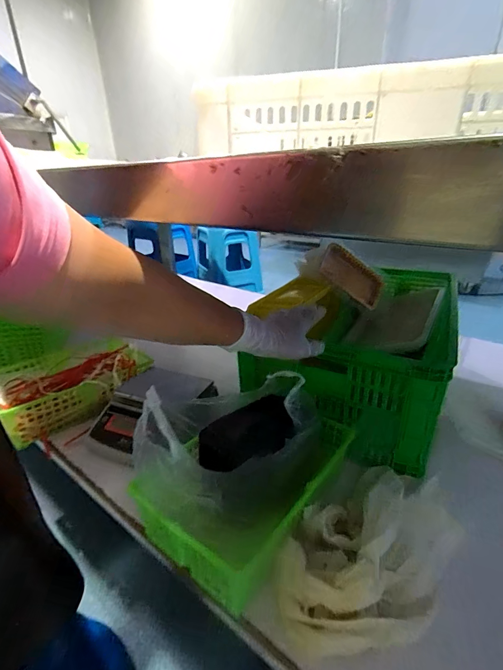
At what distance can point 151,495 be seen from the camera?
44.8 cm

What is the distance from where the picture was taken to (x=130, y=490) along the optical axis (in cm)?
46.5

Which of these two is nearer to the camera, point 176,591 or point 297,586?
point 297,586

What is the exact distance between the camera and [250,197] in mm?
195

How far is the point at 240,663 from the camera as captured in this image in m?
0.559

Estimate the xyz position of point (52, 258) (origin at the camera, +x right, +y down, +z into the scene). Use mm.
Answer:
(-118, -46, 199)

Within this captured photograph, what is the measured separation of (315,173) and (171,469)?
15.33 inches

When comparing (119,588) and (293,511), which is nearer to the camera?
(293,511)

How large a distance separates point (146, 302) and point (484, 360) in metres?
1.125

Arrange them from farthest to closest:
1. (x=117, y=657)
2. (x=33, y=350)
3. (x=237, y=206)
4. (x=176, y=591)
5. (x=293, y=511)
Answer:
(x=33, y=350), (x=176, y=591), (x=117, y=657), (x=293, y=511), (x=237, y=206)

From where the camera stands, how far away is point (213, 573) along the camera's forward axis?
0.435m

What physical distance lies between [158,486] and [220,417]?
157mm

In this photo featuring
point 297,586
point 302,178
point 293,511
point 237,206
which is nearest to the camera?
point 302,178

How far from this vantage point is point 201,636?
1.936 feet

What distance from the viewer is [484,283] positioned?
2.135 m

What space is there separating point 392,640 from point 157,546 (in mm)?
327

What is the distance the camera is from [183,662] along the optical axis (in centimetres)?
55.7

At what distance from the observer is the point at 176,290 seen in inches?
12.60

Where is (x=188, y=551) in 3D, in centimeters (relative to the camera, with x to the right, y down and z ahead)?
(-8.3, 28.6, 44.2)

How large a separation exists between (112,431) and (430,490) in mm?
603

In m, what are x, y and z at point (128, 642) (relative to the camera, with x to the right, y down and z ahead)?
(-0.212, 0.530, 0.578)

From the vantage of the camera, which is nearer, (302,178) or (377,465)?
(302,178)

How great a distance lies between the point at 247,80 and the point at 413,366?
47.9 cm
